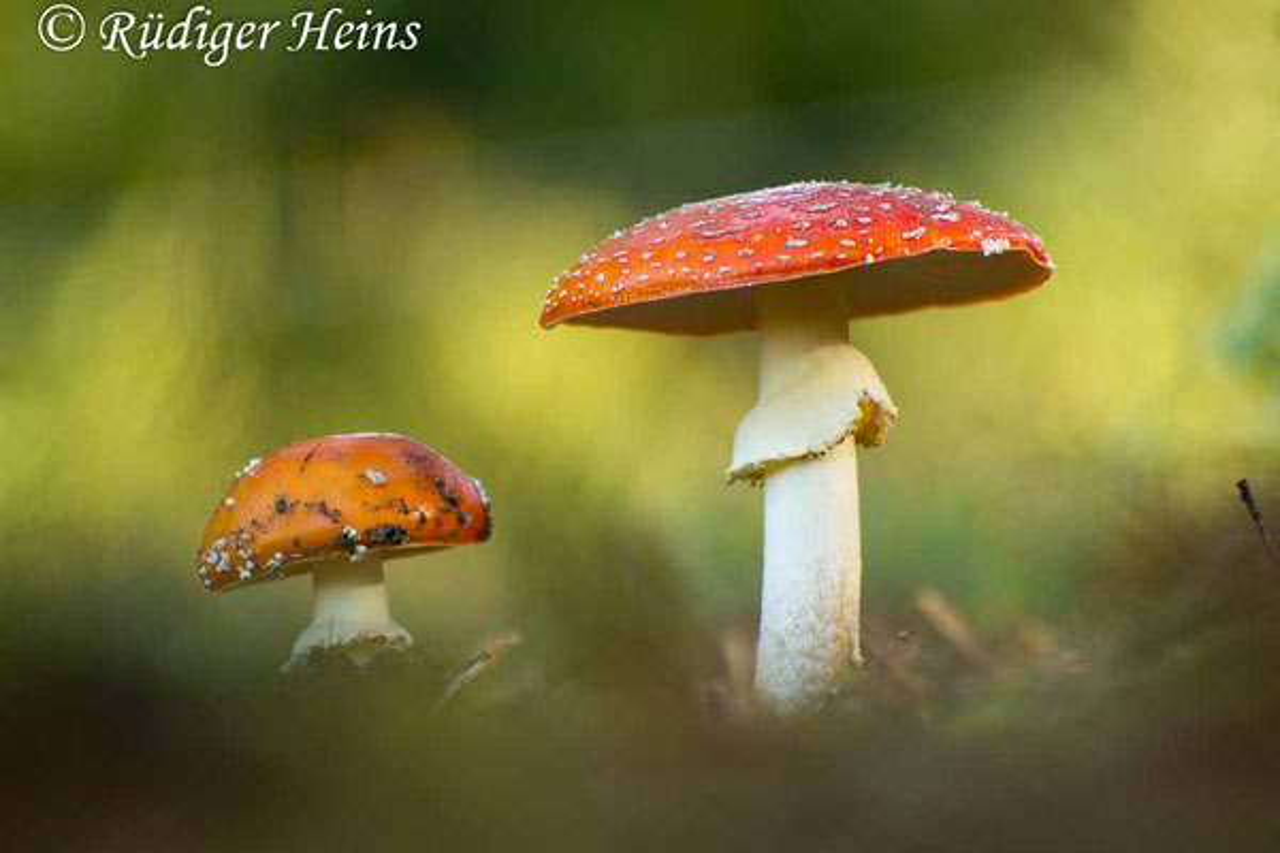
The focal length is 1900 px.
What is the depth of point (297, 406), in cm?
49.7
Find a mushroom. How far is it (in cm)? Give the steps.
Position in the image: (803, 363)
Edges: (794, 709), (807, 184)
Size in pixels = √((807 − 794)² + (709 − 184)²) = 525 px
Real size ≈ 13.4 cm
Depth = focal length × real size / size in pixels = 1900 × 13.4 / 525 = 48.5 cm
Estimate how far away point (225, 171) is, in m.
0.492
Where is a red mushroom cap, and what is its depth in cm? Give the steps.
Position in the image: (798, 244)
Edges: (555, 282), (1037, 239)
Size in pixels = √((1037 − 555)² + (282 − 239)²) = 484 px
Real size ≈ 11.3 cm
Depth = focal length × real size / size in pixels = 1900 × 11.3 / 484 = 44.4 cm
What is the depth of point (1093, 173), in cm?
49.4
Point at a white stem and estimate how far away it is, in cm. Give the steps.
Position in the image: (807, 519)
Edges: (803, 288), (807, 706)
Size in pixels = √((807 − 803)² + (706 − 288)²) = 418 px
Real size ≈ 10.7 cm
Depth = focal length × real size / size in pixels = 1900 × 10.7 / 418 = 48.6 cm
